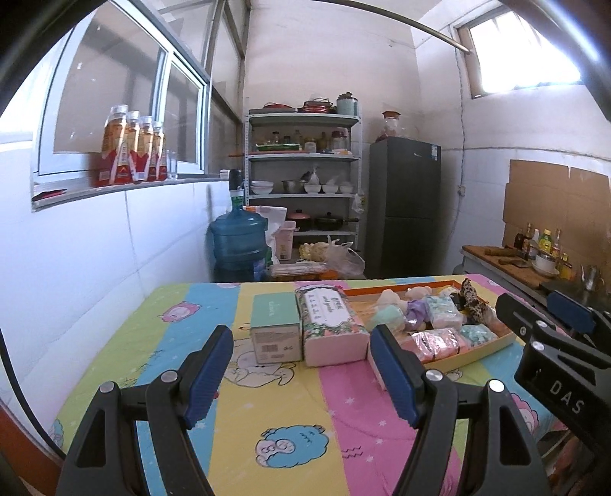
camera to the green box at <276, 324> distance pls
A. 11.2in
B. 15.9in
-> A
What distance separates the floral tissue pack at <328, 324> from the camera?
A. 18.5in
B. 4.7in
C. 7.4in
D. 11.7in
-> D
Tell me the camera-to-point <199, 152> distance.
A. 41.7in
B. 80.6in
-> A
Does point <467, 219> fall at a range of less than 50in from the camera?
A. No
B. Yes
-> A
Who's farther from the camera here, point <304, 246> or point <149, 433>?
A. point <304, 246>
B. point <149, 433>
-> A
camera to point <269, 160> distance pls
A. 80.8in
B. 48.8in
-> A
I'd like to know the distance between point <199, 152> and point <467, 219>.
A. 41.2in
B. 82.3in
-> B
